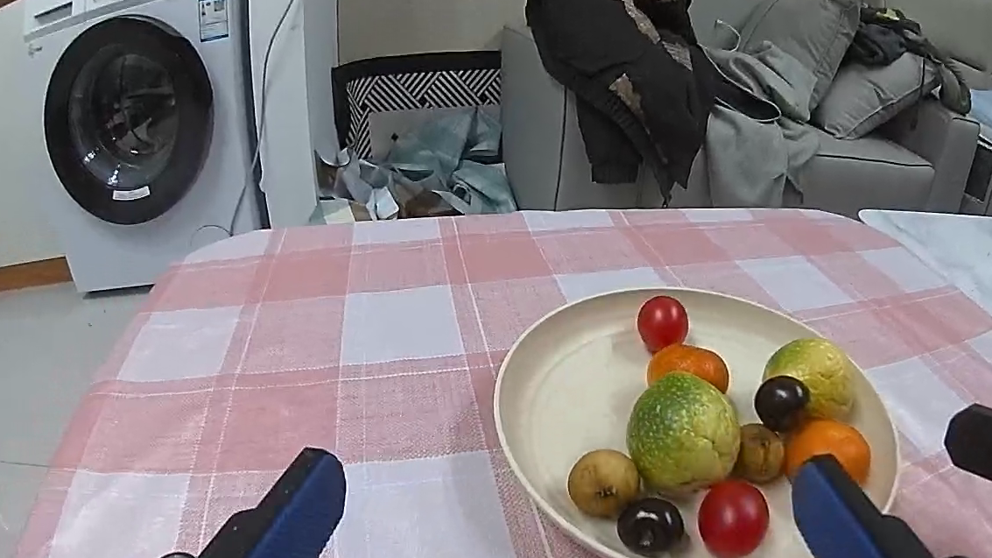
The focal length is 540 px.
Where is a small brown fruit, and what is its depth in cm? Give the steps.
Position in the image: (604, 482)
Edges: (580, 458), (626, 506)
Size in pixels = sqrt((626 - 580)^2 + (506 - 458)^2) = 66 px
Physical size: about 2.6 cm
Distance from the camera = focal length * physical size / size in pixels = 540 * 2.6 / 66 = 21.3 cm
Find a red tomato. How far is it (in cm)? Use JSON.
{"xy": [735, 517], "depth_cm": 18.1}
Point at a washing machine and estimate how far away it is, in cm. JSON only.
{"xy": [137, 74], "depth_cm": 92.4}
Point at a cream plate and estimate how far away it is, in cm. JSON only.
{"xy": [570, 383], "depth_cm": 27.1}
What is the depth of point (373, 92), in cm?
146.4
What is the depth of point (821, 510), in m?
0.092
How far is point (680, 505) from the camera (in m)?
0.211
